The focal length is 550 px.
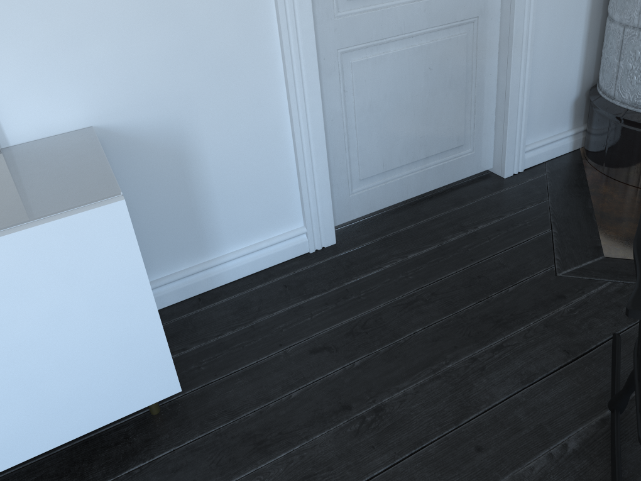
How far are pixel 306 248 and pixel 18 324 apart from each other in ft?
3.87

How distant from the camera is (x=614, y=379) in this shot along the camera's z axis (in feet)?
5.08

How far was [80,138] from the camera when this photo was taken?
349 inches

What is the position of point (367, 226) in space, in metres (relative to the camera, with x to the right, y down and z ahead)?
(0.20, -0.06, 2.39)

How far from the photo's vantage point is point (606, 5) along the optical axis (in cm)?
246

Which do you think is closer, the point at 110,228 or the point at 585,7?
the point at 110,228

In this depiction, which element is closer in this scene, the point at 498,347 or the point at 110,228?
the point at 110,228

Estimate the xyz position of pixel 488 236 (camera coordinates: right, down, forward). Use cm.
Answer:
(68, -2, 225)

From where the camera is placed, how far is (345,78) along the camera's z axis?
6.80ft

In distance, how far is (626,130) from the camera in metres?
2.36

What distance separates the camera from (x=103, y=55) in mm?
1586

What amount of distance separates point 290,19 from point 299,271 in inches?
37.2

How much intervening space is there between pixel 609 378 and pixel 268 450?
975 millimetres

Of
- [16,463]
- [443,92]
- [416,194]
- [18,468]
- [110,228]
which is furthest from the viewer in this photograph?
[416,194]

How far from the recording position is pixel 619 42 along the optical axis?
7.46 ft

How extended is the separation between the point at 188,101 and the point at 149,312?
2.38 feet

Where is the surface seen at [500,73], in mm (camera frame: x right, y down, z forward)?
(802, -741, 2394)

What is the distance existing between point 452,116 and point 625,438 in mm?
1411

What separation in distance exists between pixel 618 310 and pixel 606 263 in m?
0.25

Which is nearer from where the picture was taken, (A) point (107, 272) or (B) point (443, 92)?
(A) point (107, 272)

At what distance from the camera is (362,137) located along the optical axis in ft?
7.31

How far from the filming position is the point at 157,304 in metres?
2.05

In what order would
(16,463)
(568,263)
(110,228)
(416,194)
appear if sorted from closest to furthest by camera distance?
1. (110,228)
2. (16,463)
3. (568,263)
4. (416,194)
